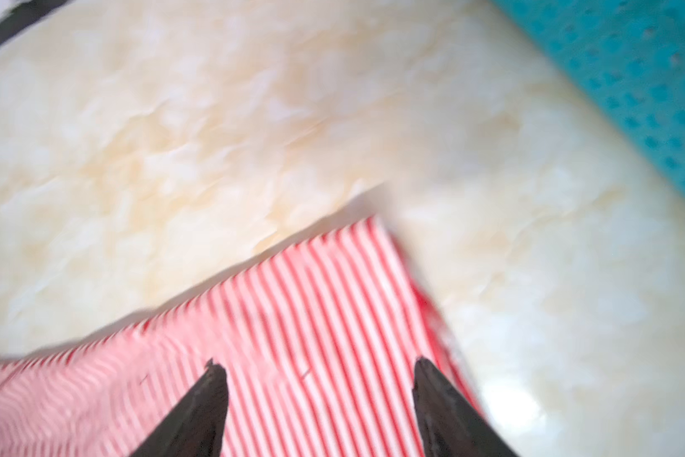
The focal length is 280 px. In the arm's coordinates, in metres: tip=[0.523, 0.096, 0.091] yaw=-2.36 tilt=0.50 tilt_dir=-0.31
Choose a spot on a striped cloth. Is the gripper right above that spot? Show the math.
Striped cloth: pixel (315, 330)
Going straight down, the gripper lands at: (347, 303)
Offset right in the image ~ -0.020 m
Offset up in the image ~ -0.016 m
Image right, in the arm's axes = (cos(yaw), sin(yaw)) = (cos(-2.36), sin(-2.36)) = (-0.710, -0.704)
Image up, in the arm's axes = (-sin(yaw), cos(yaw)) = (0.704, -0.710)
Move = offset right * image right + offset up * image up = -0.020 * (-0.710, -0.704) + (-0.016) * (0.704, -0.710) = (0.003, 0.025) m
New position = tip + move = (0.523, 0.096) + (0.003, 0.025) = (0.526, 0.121) m
Length of the move = sqrt(0.003**2 + 0.025**2) = 0.025 m
Lined up (within 0.02 m)? 0.025 >= 0.02, so no
